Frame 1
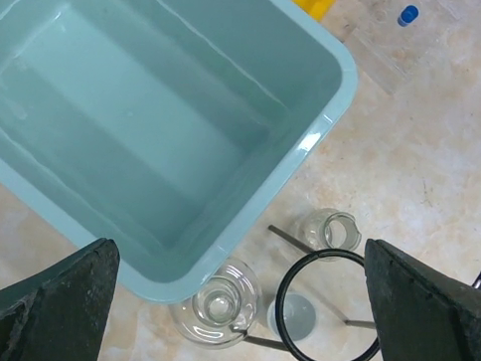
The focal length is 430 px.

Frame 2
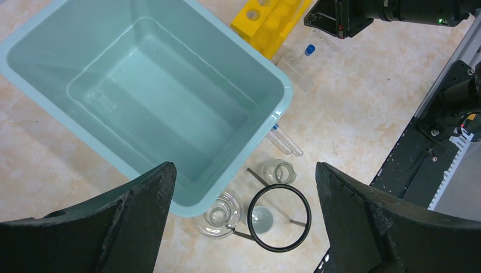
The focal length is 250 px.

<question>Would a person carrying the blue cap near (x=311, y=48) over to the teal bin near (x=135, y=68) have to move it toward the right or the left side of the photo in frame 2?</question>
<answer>left</answer>
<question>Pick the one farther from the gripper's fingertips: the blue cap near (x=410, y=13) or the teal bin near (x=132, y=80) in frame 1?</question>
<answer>the blue cap</answer>
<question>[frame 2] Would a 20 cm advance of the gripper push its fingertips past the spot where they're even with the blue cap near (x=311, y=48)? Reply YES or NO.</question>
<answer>NO</answer>
